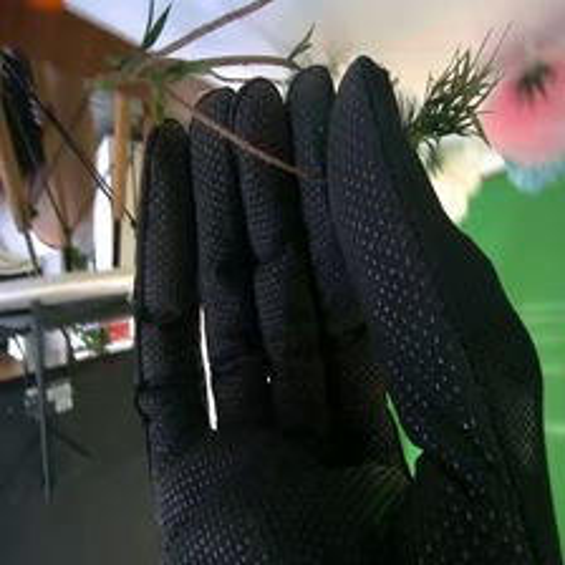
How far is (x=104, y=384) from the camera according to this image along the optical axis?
2.008ft

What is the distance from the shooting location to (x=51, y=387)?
1.854 feet

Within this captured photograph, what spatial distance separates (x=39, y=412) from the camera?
54.7 centimetres

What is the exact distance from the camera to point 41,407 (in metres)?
0.547
